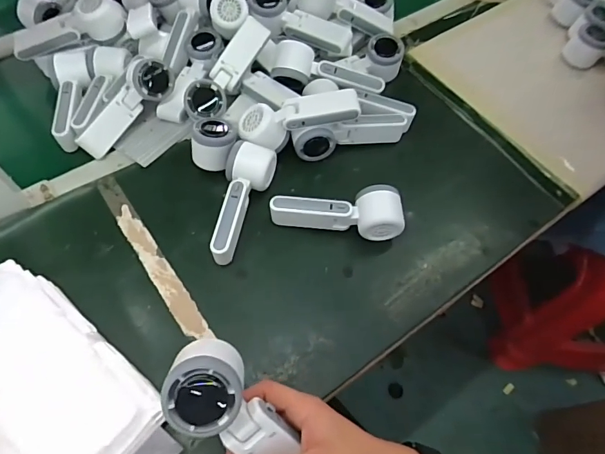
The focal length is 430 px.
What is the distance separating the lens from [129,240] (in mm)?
538

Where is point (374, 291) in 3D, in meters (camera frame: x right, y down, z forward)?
(0.089, 0.080, 0.529)

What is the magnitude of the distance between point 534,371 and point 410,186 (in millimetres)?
863

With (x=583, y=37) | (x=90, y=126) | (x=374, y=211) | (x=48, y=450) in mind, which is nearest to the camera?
(x=48, y=450)

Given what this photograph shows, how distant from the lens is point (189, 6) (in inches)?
26.46

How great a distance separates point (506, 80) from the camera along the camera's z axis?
0.76 metres

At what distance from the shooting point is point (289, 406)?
346mm

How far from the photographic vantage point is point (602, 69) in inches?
28.48

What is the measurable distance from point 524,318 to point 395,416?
0.42 meters

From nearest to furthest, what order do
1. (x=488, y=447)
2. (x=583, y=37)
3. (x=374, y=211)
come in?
(x=374, y=211)
(x=583, y=37)
(x=488, y=447)

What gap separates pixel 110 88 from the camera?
623 mm

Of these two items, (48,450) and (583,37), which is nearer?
(48,450)

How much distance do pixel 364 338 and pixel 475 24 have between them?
0.63 meters

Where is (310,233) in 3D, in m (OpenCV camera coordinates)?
(0.010, 0.008, 0.556)

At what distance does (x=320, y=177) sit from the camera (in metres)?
0.60

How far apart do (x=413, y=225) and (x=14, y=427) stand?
494 millimetres

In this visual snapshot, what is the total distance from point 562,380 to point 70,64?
4.374 feet

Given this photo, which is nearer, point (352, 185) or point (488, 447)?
point (352, 185)

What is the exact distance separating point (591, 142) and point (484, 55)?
0.770ft

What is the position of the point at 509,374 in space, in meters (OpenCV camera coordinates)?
(0.594, 0.422, 1.221)

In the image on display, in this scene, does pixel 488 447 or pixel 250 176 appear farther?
pixel 488 447

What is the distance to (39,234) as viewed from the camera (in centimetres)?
53.1

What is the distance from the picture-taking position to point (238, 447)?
1.086ft
